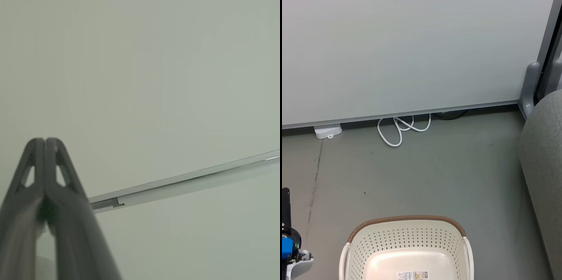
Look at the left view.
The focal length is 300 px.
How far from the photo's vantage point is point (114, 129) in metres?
0.803

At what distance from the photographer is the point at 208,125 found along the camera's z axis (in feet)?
2.810

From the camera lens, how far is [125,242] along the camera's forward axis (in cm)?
107.5

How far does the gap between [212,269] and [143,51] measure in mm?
893

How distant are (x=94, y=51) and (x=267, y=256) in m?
0.984

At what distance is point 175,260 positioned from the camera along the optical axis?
46.06 inches

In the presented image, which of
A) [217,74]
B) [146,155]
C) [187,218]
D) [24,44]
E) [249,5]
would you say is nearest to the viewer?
[24,44]

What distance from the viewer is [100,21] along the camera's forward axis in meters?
0.635

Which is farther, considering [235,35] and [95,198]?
[95,198]

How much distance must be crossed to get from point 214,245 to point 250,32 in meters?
0.728

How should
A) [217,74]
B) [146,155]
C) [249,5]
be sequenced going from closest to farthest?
[249,5], [217,74], [146,155]

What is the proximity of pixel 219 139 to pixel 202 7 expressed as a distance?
1.179 feet

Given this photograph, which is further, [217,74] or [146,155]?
[146,155]

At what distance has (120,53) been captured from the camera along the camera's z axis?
68.8cm

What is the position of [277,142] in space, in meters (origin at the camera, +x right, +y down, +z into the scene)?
(0.357, 0.005, 0.935)

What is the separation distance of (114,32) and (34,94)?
23.6cm

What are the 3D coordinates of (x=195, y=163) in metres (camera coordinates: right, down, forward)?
(0.151, 0.065, 0.927)

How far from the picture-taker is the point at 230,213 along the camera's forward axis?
42.06 inches

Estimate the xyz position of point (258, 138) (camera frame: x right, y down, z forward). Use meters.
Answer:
(0.304, -0.007, 0.914)

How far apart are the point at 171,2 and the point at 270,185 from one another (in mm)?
638

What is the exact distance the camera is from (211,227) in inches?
42.95

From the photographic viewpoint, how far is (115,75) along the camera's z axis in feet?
2.347

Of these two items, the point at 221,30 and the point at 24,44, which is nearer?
the point at 24,44
